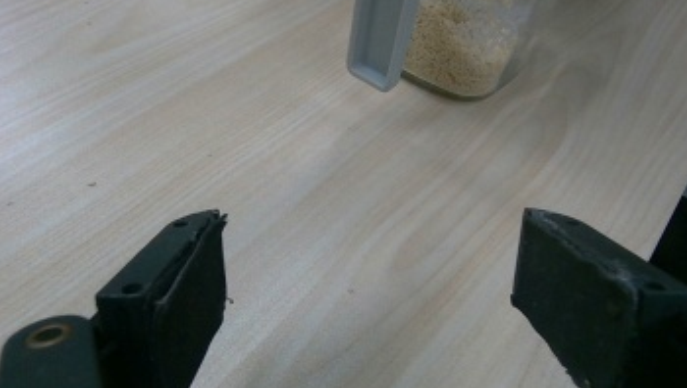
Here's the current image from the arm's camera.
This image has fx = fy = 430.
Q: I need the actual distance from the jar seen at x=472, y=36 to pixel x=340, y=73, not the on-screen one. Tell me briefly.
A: Best guess: 6.3cm.
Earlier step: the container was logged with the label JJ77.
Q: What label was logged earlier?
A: JJ77
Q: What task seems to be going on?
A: Possibly reaching for a container by its handle
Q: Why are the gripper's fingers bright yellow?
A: They aren't yellow; the gripper's fingers are black.
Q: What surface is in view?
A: It is a light wood-grain tabletop.
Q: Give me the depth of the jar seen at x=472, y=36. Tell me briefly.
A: The depth is 17.5cm.
